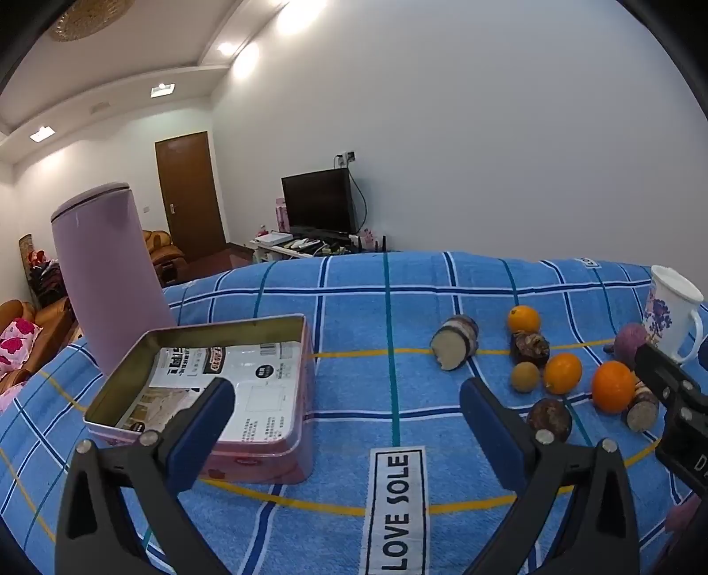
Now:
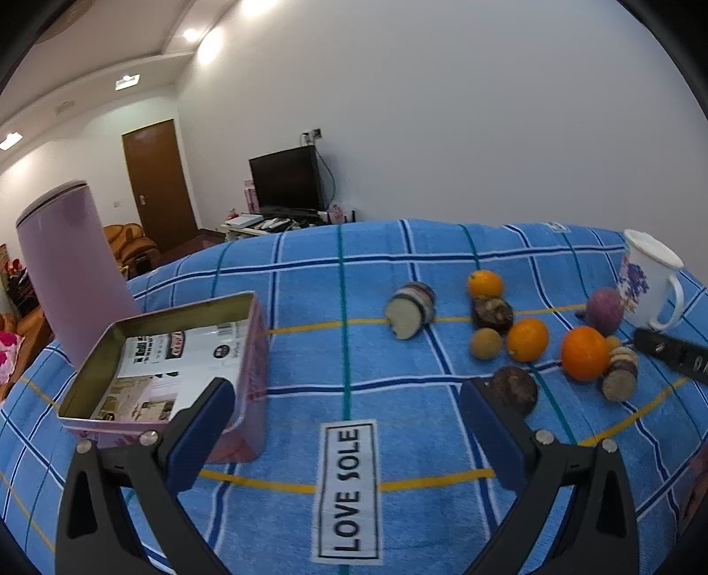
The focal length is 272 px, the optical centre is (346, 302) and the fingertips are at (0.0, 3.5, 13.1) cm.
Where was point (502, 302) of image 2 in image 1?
[540, 337]
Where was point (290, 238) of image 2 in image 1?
[337, 263]
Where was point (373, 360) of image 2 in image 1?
[421, 389]
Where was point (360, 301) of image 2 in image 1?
[407, 330]
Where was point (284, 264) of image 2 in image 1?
[330, 288]
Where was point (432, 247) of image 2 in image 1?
[475, 281]
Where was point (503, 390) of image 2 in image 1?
[542, 421]
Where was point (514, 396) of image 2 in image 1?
[552, 426]
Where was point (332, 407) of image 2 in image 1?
[382, 433]
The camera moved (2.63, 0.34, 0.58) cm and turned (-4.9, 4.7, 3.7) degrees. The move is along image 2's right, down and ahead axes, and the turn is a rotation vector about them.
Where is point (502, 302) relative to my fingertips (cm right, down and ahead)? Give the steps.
Same point in image 1: (540, 337)
Lens distortion: too large to triangulate
Estimated depth ≈ 22.3 cm
Right of the camera ≈ 14.5 cm
Down from the camera ≈ 0.0 cm
Offset = (right, down, depth) − fingertips = (14.5, 0.0, 22.3) − (0.0, 3.5, 13.1) = (14.5, -3.5, 9.2) cm
Would the fingertips close on that exact spot? no
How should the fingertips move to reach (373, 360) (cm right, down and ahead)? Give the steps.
Same point in image 1: (421, 389)
Lens distortion: too large to triangulate
Estimated depth ≈ 21.9 cm
Right of the camera = (x − centre x) × depth ÷ focal length = (373 − 346) × 21.9 ÷ 272 = 2.2 cm
Down from the camera = (y − centre y) × depth ÷ focal length = (360 − 302) × 21.9 ÷ 272 = 4.7 cm
Offset = (right, down, depth) − fingertips = (2.2, 4.7, 21.9) − (0.0, 3.5, 13.1) = (2.2, 1.2, 8.8) cm
Would the fingertips close on that exact spot? no
